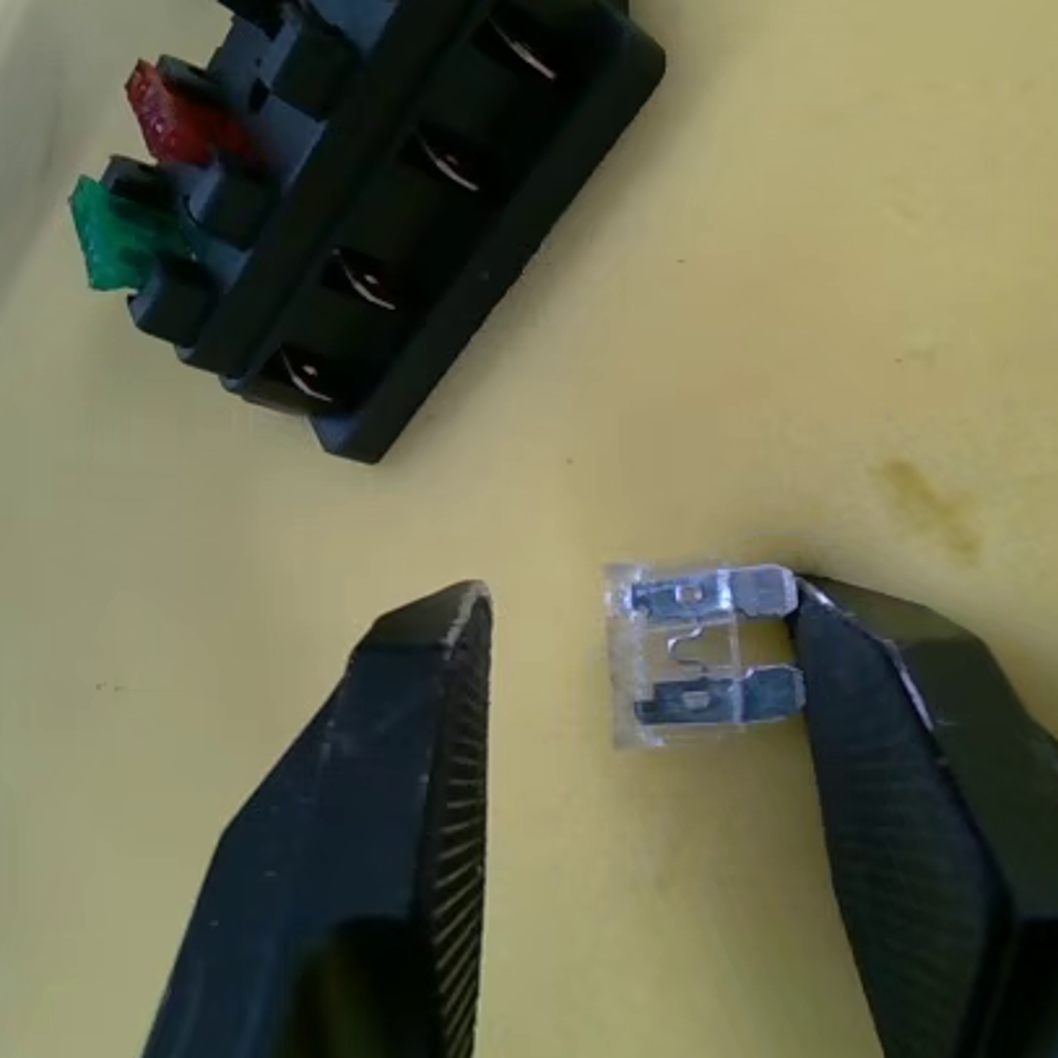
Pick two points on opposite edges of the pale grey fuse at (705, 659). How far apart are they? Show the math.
True size ~ 1.5 cm
Edge pixels: (699, 567), (710, 728)
Size in the image = sqrt((710 - 699)**2 + (728 - 567)**2) = 161 px
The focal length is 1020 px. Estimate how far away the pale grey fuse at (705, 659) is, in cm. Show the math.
Depth = focal length * true size / size in the image = 1020 * 1.5 / 161 = 9.5 cm
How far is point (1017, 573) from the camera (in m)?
0.082
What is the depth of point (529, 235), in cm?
12.5
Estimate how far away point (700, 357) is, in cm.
10.7
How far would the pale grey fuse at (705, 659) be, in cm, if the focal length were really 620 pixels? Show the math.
Depth = focal length * true size / size in the image = 620 * 1.5 / 161 = 5.8 cm
